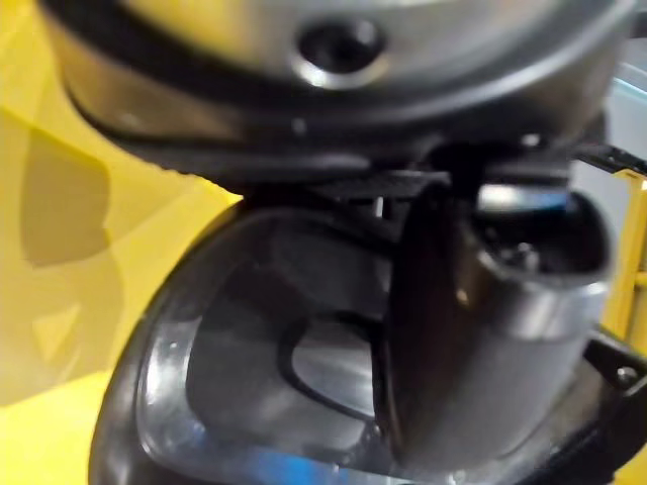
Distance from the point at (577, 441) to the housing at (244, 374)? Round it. 13 cm
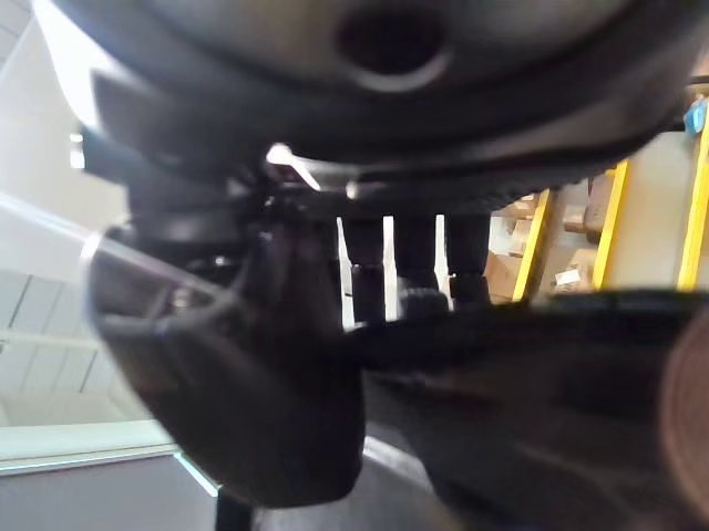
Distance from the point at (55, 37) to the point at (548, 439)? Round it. 10 cm
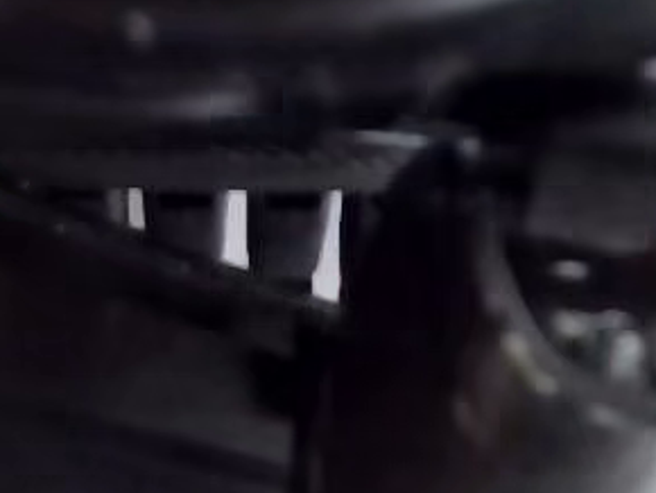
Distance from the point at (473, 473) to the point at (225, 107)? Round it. 4 cm
